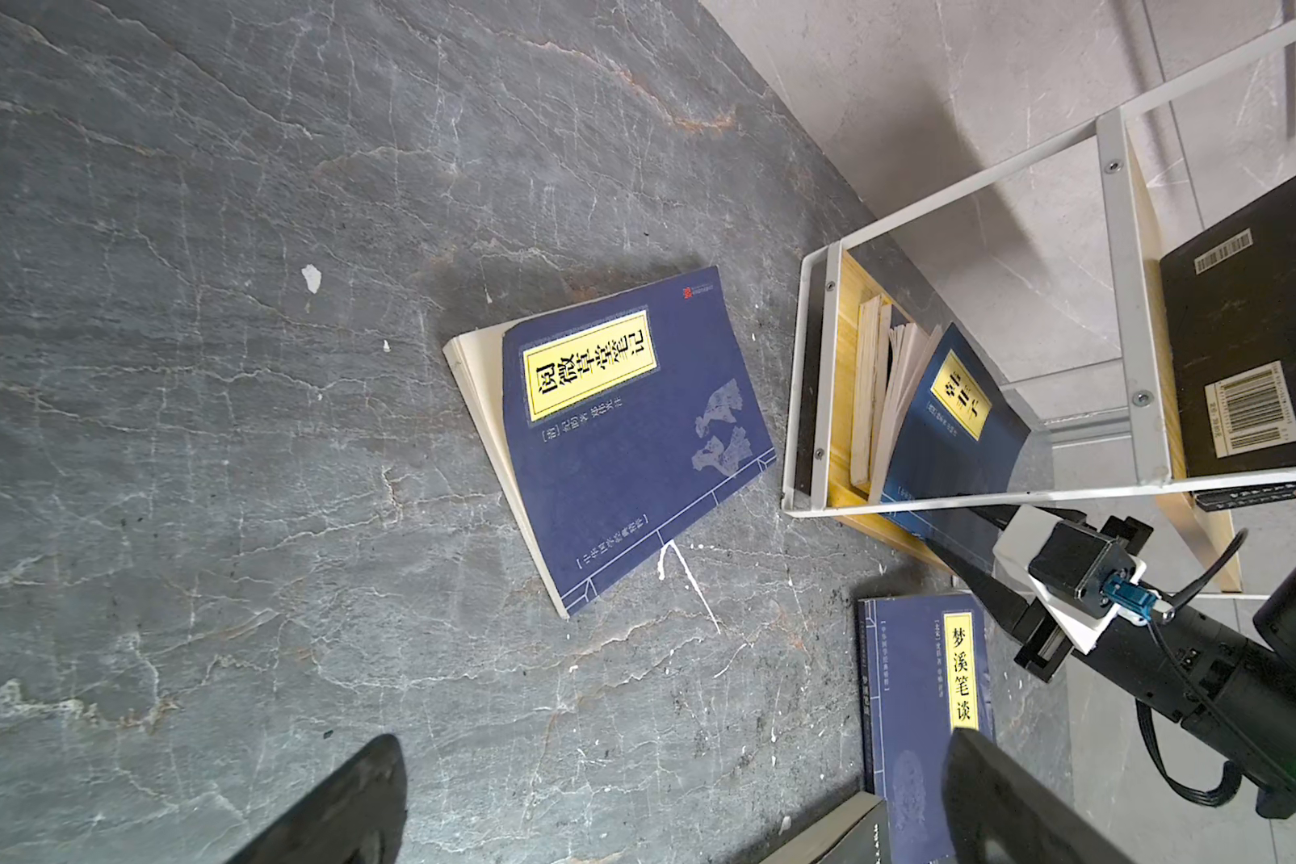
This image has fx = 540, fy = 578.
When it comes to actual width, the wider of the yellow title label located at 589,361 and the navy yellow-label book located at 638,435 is the navy yellow-label book.
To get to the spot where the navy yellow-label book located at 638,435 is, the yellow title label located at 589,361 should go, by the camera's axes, 2.2 cm right, 3.4 cm down and 2.6 cm forward.
